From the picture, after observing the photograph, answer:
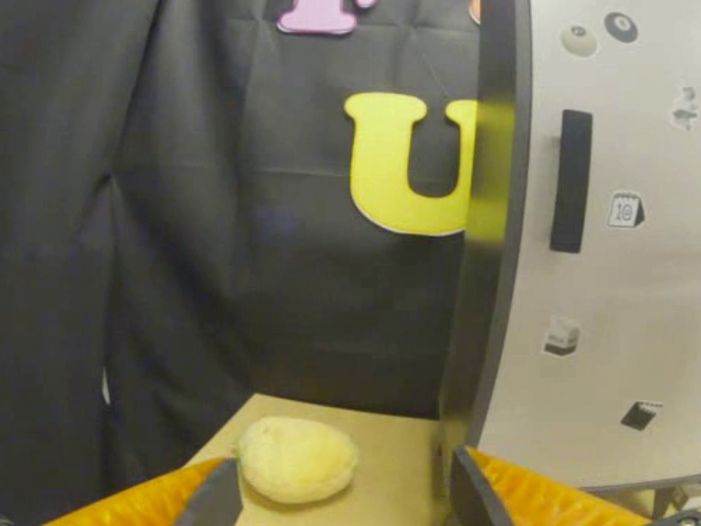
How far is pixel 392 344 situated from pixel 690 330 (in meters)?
0.604

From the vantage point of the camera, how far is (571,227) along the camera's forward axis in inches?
14.03

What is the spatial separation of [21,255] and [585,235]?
2.925 feet

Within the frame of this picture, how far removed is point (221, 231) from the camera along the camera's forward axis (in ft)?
2.979

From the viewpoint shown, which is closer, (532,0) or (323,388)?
(532,0)

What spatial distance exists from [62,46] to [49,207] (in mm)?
389

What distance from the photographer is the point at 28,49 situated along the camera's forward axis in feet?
2.001

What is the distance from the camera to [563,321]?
0.395 m

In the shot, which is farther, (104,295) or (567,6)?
(104,295)

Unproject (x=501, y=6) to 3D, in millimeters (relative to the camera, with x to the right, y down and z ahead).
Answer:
(184, -349, 434)

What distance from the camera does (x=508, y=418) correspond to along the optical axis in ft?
1.385

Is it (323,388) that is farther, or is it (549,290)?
(323,388)

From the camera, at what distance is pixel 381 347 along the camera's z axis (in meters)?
0.908

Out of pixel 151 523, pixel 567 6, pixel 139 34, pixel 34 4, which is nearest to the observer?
pixel 151 523

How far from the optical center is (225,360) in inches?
38.22

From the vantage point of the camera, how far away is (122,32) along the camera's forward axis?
2.705ft

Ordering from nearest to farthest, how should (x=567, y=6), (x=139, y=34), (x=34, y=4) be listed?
(x=567, y=6) → (x=34, y=4) → (x=139, y=34)

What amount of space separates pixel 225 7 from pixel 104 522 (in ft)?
3.814

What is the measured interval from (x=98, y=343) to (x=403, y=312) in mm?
660

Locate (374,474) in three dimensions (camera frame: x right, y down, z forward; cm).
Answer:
(4.2, 42.3, 70.4)

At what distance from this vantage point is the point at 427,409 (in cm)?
92.2

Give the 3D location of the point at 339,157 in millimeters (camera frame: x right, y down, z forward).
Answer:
(-23, -241, 876)

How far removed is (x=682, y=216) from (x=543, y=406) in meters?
0.266
